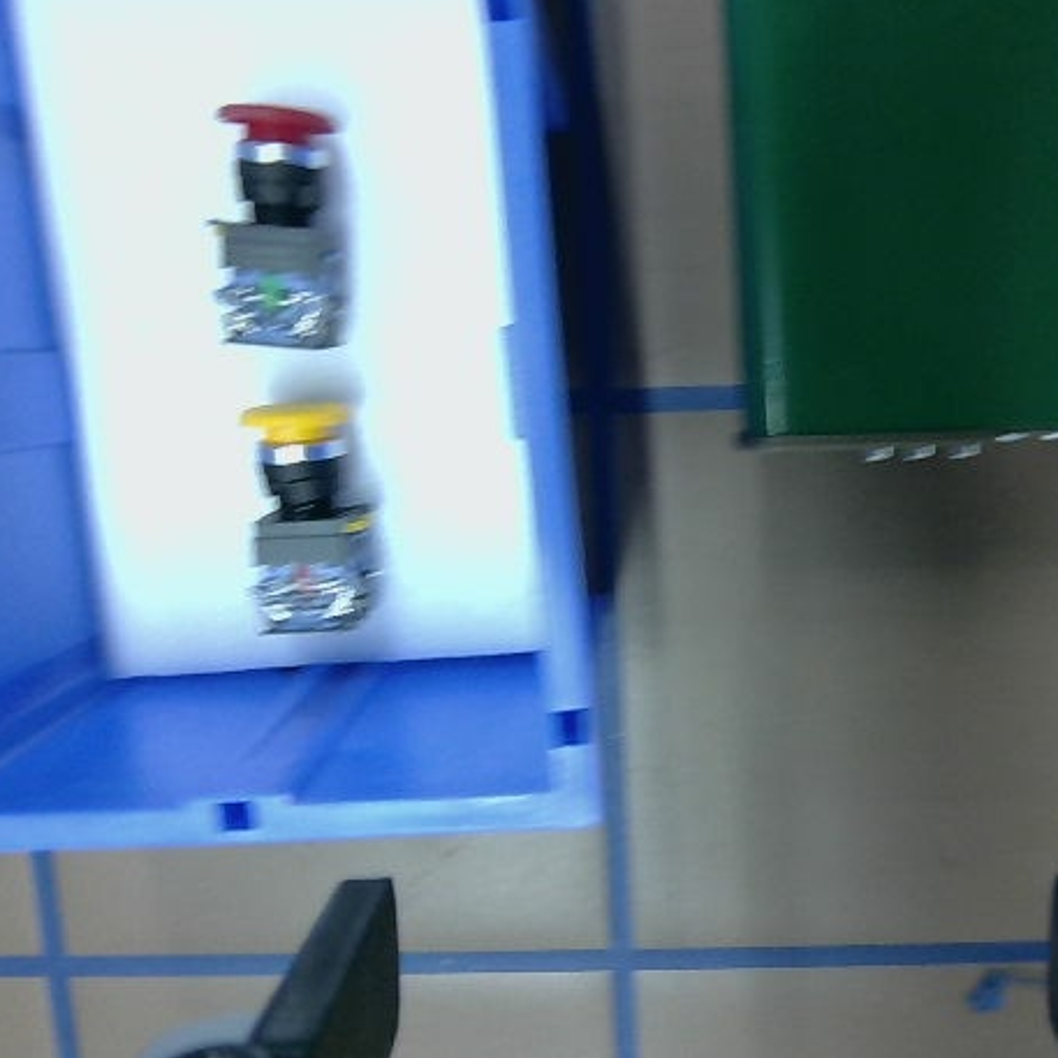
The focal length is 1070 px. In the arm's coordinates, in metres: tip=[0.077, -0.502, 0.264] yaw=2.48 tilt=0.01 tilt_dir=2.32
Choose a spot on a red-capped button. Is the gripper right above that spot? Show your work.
Red-capped button: at (269, 126)
Where the gripper would land: (678, 579)
Offset right in the image ≈ -0.130 m
Offset up in the image ≈ 0.161 m
Image right, in the arm's axes = (cos(yaw), sin(yaw)) = (cos(2.48), sin(2.48)) = (-0.789, 0.614)
Image up, in the arm's axes = (-sin(yaw), cos(yaw)) = (-0.614, -0.789)
Move = offset right × image right + offset up × image up = -0.130 × (-0.789, 0.614) + 0.161 × (-0.614, -0.789) = (0.004, -0.207) m
Goal = tip + move = (0.077, -0.502) + (0.004, -0.207) = (0.081, -0.709) m
Distance to move = √(0.004² + (-0.207)²) = 0.207 m
Lined up (within 0.02 m)? 0.207 ≥ 0.02, so no
